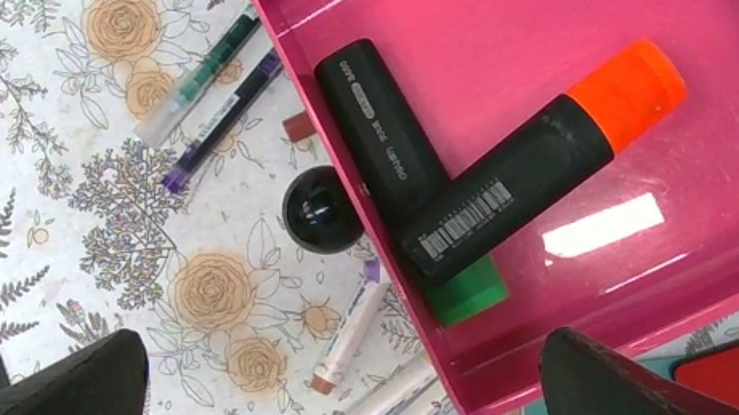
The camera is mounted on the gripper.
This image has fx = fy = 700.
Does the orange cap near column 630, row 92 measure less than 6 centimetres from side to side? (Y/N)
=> Y
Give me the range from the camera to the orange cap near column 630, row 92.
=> around 8.7 inches
